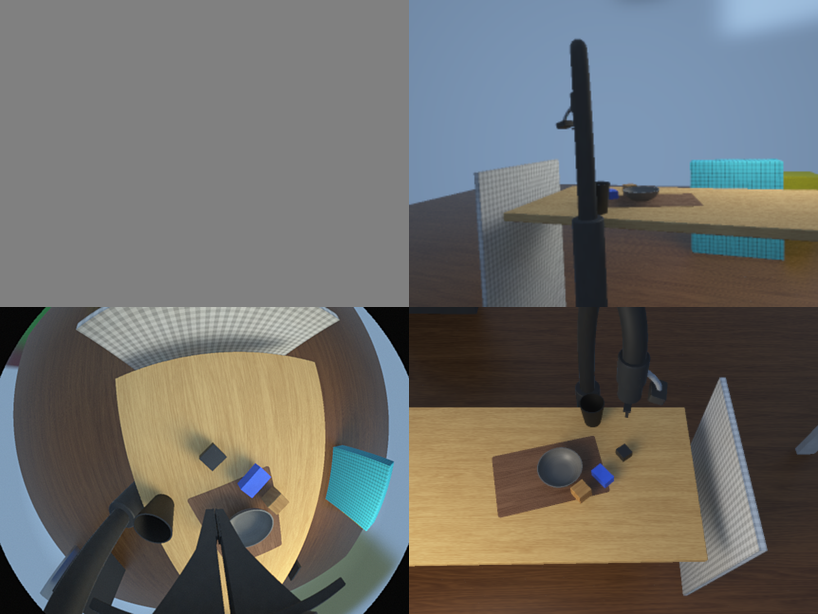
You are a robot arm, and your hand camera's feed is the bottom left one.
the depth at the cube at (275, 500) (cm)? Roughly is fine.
approx. 28 cm
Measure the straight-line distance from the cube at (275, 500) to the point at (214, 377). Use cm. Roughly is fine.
approx. 30 cm
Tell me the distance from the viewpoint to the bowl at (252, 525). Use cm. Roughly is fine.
approx. 34 cm
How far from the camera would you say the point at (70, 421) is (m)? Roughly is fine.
approx. 0.92 m
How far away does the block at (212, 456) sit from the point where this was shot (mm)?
approx. 265 mm
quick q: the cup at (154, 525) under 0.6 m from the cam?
yes
